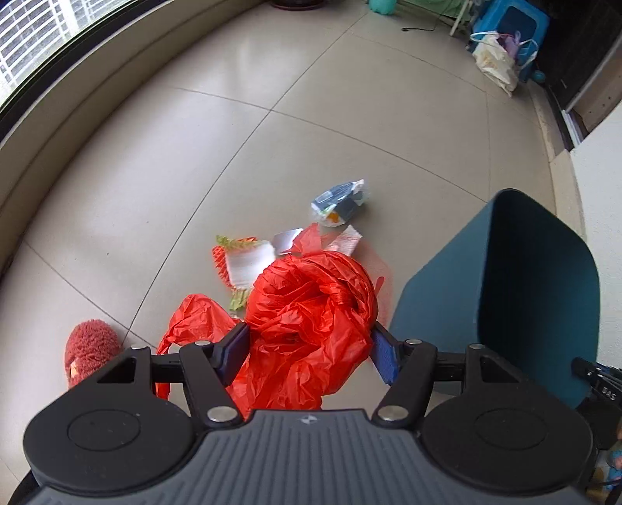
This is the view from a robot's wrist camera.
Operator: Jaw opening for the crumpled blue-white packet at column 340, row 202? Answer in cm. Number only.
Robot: 7.4
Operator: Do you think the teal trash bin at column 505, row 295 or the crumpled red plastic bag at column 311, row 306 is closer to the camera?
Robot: crumpled red plastic bag
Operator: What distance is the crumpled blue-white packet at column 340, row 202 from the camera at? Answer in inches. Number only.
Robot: 20.7
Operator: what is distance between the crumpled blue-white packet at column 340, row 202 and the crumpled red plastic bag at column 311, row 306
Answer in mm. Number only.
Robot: 407
